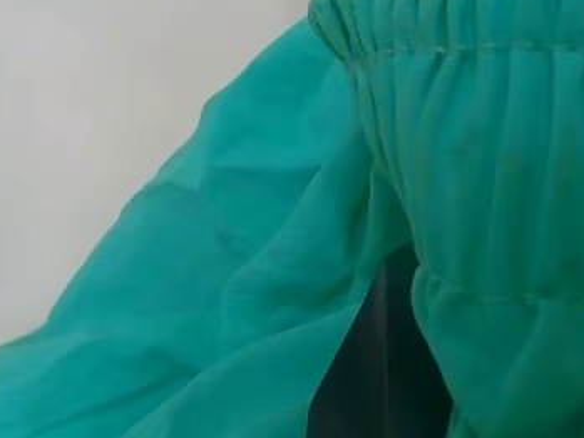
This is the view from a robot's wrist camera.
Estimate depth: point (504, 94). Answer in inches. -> 2.1
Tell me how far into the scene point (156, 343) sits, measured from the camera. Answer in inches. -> 5.2
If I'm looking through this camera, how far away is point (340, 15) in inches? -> 2.5
